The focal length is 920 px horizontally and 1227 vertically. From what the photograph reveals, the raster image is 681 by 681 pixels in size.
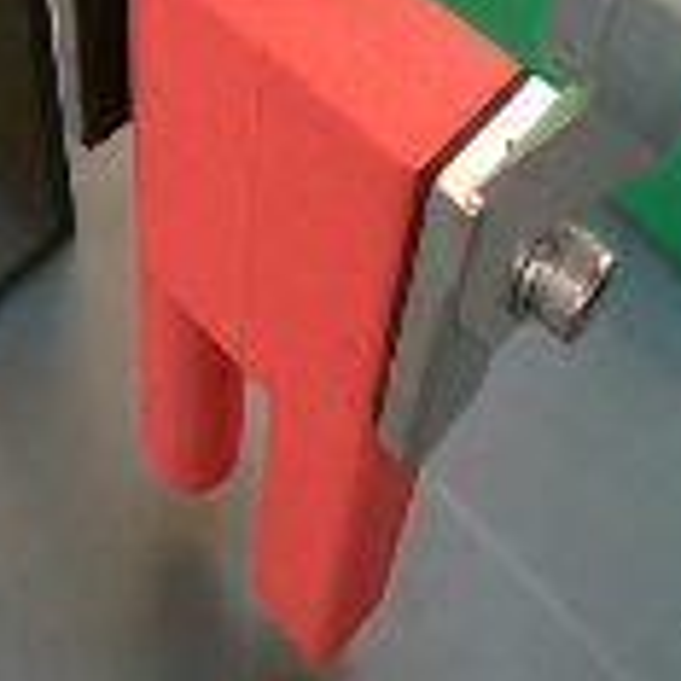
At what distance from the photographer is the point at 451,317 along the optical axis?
0.418ft

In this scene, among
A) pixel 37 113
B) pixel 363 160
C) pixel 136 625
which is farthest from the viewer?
pixel 37 113

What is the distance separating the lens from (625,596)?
236mm

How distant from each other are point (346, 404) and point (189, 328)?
44 mm

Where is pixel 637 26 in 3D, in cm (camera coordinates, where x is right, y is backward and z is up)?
(3.0, -10.1, 2.4)

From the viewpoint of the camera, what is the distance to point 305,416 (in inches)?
6.29

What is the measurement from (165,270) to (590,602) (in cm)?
12.7

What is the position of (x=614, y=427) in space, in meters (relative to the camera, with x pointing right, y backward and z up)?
(0.073, -0.260, -0.018)

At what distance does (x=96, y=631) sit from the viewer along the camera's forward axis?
0.211 m

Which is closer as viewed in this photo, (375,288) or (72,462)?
(375,288)

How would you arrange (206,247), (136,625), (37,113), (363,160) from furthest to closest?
(37,113) → (136,625) → (206,247) → (363,160)

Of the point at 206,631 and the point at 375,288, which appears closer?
the point at 375,288

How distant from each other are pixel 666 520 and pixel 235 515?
111 mm

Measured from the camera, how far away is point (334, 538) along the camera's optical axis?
166mm

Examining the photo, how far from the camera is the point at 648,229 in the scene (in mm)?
292

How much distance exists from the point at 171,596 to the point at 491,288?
0.127 metres

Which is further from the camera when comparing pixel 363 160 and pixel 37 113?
pixel 37 113

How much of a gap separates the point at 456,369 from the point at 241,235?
0.041 meters

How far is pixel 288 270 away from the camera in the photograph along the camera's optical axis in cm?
14.9

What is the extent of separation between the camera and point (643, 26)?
0.101 meters

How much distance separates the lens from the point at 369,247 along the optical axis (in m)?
0.134

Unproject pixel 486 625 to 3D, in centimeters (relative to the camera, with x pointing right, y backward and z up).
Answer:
(3.5, -22.7, -5.2)
